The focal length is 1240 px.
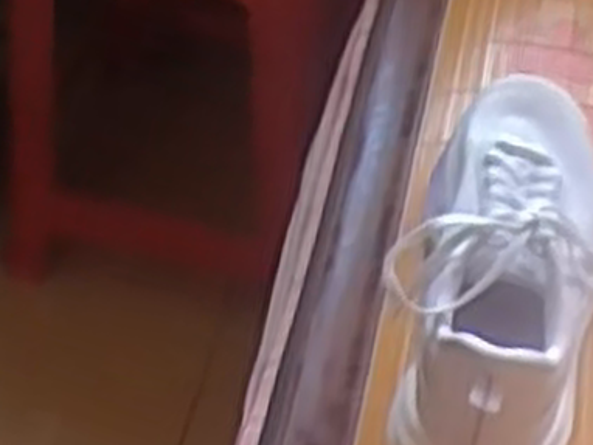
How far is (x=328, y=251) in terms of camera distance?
2.513 feet

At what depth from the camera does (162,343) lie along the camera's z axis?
4.942ft

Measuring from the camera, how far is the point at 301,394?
0.684m

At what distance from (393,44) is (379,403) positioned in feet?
1.103

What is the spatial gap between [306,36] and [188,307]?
0.492 metres

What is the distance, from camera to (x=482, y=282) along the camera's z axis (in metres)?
0.588

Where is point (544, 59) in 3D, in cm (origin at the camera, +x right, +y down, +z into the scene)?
(16.9, -11.2, 85.5)

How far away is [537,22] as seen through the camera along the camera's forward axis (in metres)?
0.894

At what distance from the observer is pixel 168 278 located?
151.6 centimetres

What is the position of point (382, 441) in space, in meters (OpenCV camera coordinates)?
(0.044, 0.112, 0.646)

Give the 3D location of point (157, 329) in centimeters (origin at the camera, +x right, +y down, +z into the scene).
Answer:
(-16.8, 12.9, 150.7)

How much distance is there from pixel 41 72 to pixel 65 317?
0.353 m

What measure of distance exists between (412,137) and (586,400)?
0.746ft

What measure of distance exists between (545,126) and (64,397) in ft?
2.902

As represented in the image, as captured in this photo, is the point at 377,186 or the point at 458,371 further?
the point at 377,186

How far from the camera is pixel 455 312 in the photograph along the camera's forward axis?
1.941 ft

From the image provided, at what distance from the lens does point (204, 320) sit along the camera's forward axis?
1518 millimetres

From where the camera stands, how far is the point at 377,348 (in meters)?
0.692

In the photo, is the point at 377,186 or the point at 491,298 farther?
the point at 377,186

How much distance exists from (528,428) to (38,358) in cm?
97.2

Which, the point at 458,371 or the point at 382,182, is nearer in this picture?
the point at 458,371
